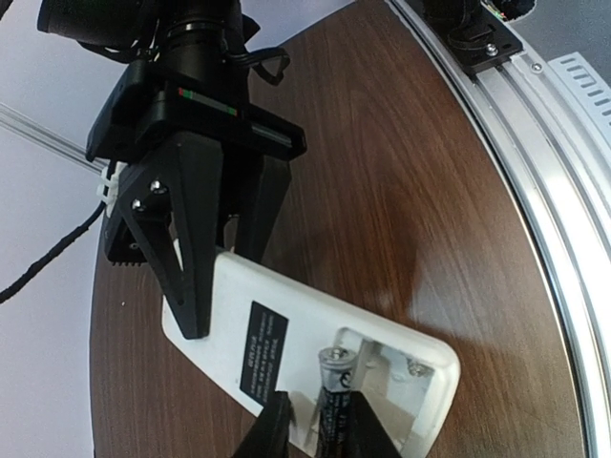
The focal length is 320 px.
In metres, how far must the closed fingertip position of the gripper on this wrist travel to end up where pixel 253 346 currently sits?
0.029

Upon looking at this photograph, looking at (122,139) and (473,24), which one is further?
(473,24)

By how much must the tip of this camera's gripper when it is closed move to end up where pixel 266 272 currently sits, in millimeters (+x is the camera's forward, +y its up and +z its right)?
(14, 42, -17)

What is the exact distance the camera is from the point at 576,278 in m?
0.167

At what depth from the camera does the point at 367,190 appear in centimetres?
27.8

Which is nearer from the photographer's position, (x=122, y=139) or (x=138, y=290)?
(x=122, y=139)

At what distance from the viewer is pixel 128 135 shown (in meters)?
0.109

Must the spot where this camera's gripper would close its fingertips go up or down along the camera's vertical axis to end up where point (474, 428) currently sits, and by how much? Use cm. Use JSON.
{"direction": "down", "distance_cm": 7.6}

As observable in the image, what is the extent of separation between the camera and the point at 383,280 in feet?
0.805

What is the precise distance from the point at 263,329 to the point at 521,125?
25.3 centimetres

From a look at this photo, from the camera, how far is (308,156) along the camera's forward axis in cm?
33.0

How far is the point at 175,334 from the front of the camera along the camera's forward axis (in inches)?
5.28

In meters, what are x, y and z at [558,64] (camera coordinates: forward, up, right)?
(0.206, 0.160, 0.225)

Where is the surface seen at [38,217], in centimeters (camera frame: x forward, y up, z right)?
(51.6, 4.6, -59.2)

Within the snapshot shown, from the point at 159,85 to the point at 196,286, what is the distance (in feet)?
0.250

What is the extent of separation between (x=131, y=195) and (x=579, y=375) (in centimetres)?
27.6

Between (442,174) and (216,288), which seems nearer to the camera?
(216,288)

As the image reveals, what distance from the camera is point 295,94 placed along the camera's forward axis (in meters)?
0.379

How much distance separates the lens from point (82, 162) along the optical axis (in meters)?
0.640

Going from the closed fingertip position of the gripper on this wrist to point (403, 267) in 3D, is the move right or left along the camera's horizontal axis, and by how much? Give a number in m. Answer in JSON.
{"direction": "right", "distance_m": 0.068}

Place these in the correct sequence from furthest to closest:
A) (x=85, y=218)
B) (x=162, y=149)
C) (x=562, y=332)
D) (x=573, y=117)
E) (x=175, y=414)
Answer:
1. (x=85, y=218)
2. (x=175, y=414)
3. (x=573, y=117)
4. (x=562, y=332)
5. (x=162, y=149)

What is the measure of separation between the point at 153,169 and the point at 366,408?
112 millimetres

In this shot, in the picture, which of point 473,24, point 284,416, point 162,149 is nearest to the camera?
point 284,416

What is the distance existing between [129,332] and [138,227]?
39.2 cm

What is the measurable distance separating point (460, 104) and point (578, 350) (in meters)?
0.223

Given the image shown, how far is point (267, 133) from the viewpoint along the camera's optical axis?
0.142m

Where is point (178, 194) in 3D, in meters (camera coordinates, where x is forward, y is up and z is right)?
(0.105, 0.016, -0.047)
